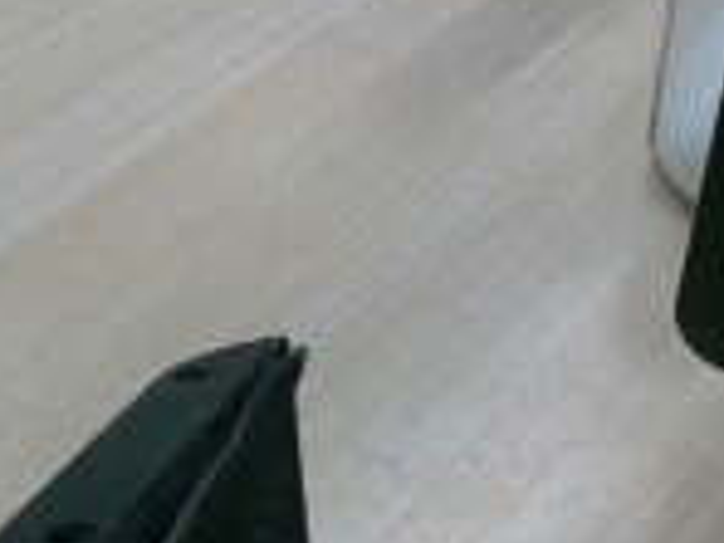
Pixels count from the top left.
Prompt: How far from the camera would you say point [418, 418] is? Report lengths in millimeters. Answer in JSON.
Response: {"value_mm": 159}

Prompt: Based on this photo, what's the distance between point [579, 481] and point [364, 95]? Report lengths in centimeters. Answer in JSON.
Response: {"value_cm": 8.8}

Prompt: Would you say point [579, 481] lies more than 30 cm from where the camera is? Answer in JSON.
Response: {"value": false}

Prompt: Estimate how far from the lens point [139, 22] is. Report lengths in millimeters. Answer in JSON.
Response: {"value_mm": 220}

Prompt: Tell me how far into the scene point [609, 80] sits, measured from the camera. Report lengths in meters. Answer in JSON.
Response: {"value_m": 0.201}

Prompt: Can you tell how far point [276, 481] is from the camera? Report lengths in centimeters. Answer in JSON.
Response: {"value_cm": 9.3}

